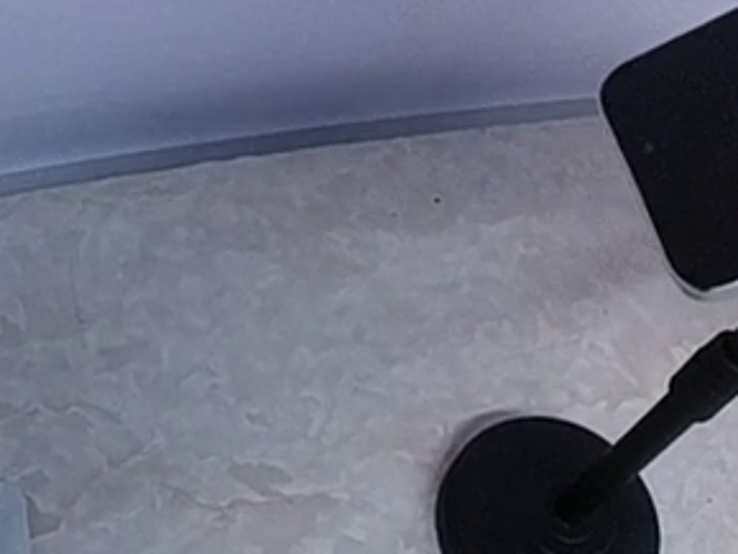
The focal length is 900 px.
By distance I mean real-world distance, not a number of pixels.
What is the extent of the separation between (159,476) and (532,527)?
168 millimetres

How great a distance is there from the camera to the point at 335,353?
0.450 meters

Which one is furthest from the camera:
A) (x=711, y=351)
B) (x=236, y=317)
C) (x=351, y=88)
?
(x=351, y=88)

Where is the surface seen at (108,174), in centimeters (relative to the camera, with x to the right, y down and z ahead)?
(-14.9, -6.0, 50.1)

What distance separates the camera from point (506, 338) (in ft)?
1.587

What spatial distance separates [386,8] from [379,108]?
8.1 centimetres

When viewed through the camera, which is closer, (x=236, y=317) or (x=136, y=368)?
(x=136, y=368)

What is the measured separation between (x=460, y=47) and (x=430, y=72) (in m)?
0.027

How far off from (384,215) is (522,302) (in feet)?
0.307

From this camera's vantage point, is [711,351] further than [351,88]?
No

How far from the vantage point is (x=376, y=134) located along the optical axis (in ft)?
1.915

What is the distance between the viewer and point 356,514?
0.394 metres

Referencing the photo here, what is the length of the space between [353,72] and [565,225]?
164mm

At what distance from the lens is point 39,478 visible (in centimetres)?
36.5

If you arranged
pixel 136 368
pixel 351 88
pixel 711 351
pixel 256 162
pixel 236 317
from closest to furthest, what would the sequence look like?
pixel 711 351 < pixel 136 368 < pixel 236 317 < pixel 256 162 < pixel 351 88

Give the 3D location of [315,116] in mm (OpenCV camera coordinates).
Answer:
(-34, -105, 581)

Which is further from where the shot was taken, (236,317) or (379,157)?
(379,157)

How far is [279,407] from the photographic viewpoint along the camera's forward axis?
16.58 inches

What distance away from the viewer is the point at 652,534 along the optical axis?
1.345 feet

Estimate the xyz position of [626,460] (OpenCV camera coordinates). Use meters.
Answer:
(0.107, 0.073, 0.355)

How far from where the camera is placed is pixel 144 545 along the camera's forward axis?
358 mm

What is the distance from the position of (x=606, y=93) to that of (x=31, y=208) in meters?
0.337

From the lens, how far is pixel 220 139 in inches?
21.87
